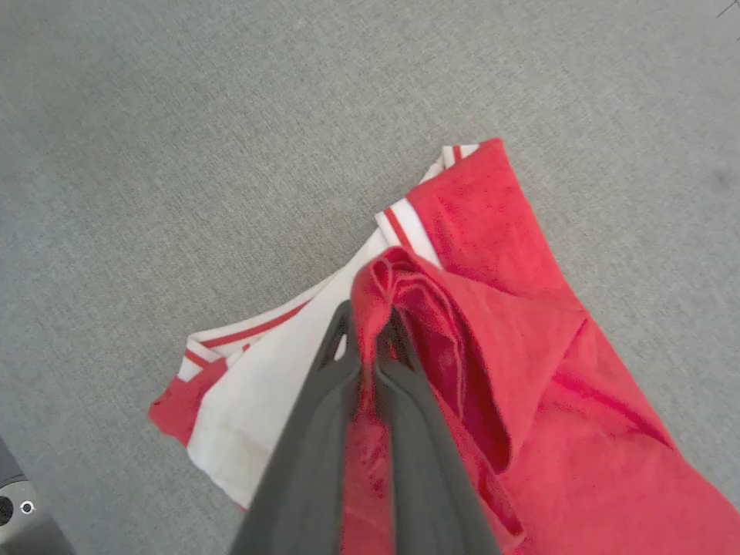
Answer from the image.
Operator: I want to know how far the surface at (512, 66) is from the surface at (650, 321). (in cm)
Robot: ~14.4 centimeters
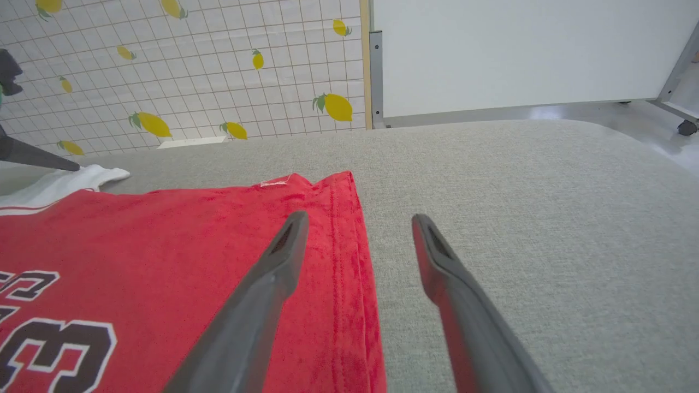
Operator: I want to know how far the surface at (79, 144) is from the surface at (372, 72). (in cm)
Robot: ~103.8 centimeters
